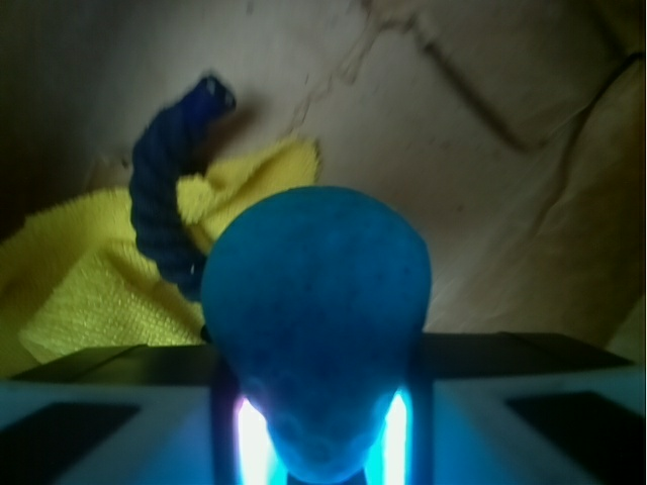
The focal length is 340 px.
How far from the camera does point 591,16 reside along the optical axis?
0.397 ft

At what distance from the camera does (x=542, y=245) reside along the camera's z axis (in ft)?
0.491

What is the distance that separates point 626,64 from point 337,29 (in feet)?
0.414

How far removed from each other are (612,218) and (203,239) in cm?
18.6

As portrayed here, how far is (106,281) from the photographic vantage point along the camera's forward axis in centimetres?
13.6

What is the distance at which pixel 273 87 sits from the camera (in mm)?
148

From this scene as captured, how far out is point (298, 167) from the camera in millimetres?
151

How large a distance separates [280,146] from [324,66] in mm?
39

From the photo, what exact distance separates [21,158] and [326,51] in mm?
175

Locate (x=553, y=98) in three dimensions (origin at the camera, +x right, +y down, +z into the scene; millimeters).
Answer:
(106, -64, 134)

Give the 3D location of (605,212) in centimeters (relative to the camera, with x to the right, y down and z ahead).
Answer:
(13.6, -1.6, 14.1)

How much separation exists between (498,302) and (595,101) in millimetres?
100

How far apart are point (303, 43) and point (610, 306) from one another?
0.628 ft

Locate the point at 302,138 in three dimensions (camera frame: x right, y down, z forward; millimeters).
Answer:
(-2, -50, 152)

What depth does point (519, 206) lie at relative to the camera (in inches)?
5.81

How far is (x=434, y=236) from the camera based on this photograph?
15.7 centimetres

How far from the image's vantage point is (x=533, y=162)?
0.467 feet

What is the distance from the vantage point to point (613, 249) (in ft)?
0.474
